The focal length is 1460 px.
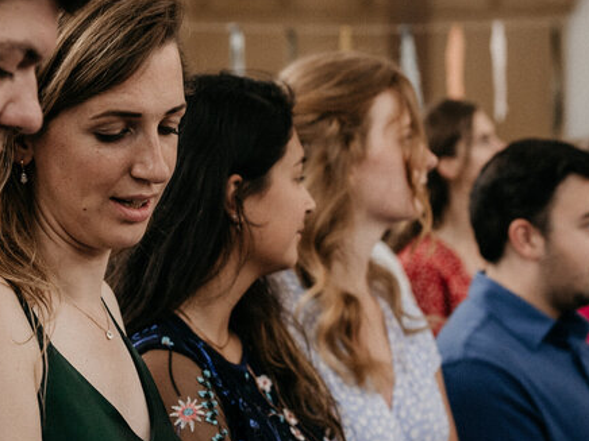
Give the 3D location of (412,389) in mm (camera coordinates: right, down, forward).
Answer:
(216, 310, 2653)

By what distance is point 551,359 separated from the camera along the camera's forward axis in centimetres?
297

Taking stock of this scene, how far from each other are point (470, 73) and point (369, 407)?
6.85 meters

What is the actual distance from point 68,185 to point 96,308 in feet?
0.53

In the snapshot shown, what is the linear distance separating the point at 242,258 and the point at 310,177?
55 centimetres

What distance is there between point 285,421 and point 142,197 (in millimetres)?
522

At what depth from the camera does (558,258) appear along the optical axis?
303 centimetres

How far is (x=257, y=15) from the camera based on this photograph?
30.6 feet

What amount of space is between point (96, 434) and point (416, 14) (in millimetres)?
6845

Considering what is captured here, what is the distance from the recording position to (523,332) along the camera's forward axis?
117 inches

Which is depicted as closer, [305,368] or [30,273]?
[30,273]

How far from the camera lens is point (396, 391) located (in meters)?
2.63

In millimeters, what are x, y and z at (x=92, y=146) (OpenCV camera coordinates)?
(-237, -87, 1754)

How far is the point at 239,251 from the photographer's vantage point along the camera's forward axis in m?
2.21

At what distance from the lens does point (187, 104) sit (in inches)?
87.1

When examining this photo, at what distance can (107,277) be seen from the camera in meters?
2.27

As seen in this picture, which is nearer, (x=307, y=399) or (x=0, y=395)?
(x=0, y=395)

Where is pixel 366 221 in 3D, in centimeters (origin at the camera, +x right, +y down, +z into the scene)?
(14, 0, 276)

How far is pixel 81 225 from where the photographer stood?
175 centimetres

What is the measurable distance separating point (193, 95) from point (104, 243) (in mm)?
512
